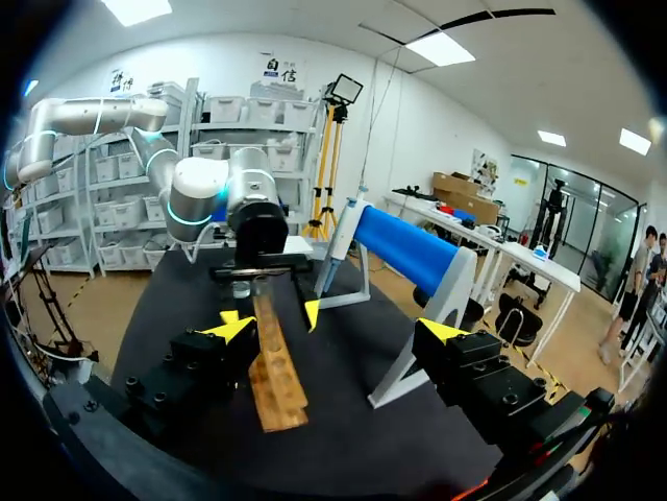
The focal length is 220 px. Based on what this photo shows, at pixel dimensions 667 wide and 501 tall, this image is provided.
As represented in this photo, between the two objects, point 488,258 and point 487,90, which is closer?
point 488,258

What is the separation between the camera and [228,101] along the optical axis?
1.343m

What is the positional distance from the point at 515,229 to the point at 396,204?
417.2 centimetres

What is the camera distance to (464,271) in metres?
0.220

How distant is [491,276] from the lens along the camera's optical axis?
147.2 centimetres

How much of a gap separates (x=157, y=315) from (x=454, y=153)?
415.9 cm

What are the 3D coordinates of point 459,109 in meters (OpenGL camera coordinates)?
(2.143, 2.381, -2.918)

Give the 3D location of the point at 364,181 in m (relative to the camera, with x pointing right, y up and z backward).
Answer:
(0.337, 0.804, -2.733)

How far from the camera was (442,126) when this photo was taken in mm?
2922

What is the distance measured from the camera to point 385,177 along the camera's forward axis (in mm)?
2853

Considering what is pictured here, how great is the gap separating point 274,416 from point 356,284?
462 millimetres

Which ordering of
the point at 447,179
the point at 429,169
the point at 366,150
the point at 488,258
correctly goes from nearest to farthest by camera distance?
1. the point at 488,258
2. the point at 366,150
3. the point at 447,179
4. the point at 429,169

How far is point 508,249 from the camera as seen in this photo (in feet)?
4.280

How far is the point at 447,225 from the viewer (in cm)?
184.4

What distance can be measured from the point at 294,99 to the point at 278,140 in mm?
808

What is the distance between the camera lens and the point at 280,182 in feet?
7.547

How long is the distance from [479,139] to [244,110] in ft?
13.820

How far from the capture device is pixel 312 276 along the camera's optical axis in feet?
2.189

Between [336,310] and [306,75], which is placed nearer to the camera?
[336,310]

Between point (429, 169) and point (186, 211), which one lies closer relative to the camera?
point (186, 211)

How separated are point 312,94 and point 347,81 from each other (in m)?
0.848

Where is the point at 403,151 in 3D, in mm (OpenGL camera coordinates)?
(929, 1295, -2818)

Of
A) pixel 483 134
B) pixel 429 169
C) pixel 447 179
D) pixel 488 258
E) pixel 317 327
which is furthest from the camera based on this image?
pixel 483 134
